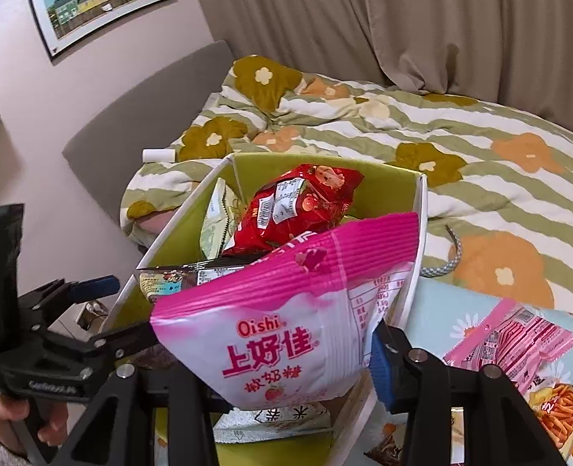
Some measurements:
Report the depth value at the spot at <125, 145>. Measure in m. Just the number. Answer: 0.917
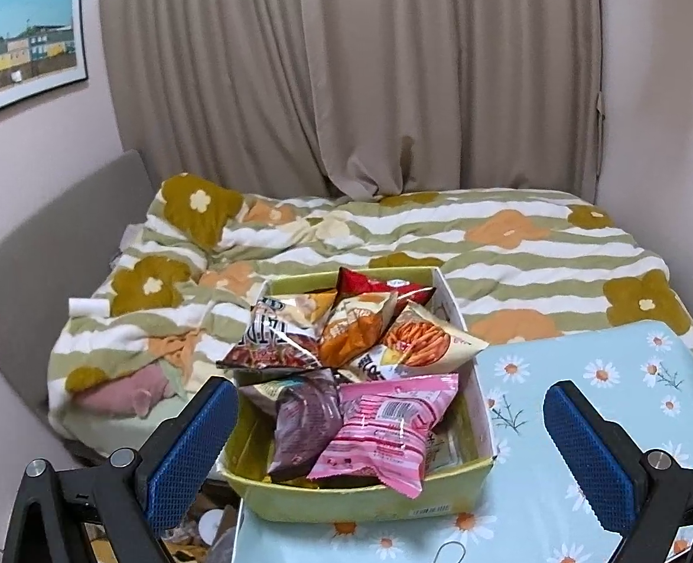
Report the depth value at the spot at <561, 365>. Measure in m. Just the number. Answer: 0.474
